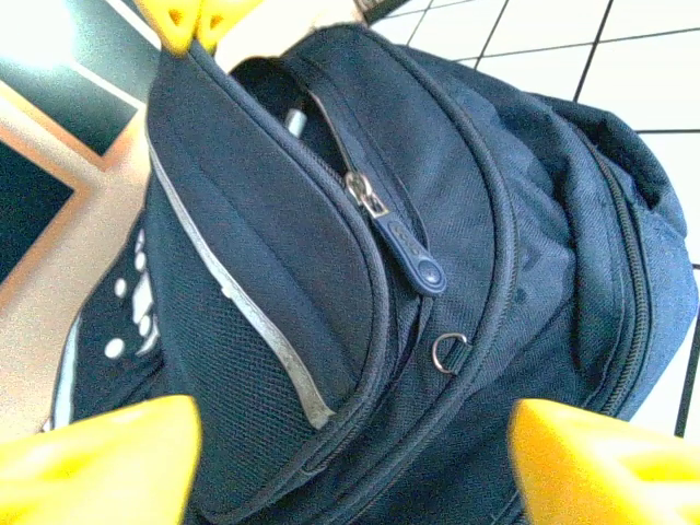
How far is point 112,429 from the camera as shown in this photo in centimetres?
7.4

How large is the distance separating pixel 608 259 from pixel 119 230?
1.526 feet

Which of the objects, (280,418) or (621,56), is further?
(621,56)

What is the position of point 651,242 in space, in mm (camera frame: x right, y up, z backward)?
(120, 9, -169)

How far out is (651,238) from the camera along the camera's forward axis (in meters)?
0.17

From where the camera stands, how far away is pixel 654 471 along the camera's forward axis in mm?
73

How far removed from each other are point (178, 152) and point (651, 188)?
0.20 meters

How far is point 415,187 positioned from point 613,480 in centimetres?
11.6

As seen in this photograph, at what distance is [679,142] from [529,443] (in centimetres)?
28.3

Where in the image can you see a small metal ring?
[448, 352]

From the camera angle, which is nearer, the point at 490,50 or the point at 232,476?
the point at 232,476

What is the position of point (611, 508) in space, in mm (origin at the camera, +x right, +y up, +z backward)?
(38, -35, -62)

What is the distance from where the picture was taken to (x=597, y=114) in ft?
0.71

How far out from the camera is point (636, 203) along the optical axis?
0.17m

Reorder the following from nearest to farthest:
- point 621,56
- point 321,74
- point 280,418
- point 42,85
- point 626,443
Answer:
point 626,443, point 280,418, point 321,74, point 621,56, point 42,85

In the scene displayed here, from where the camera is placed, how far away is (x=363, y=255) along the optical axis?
0.418 feet

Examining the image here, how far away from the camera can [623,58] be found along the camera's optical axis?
33.2cm

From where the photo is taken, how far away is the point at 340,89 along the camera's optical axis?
0.608ft
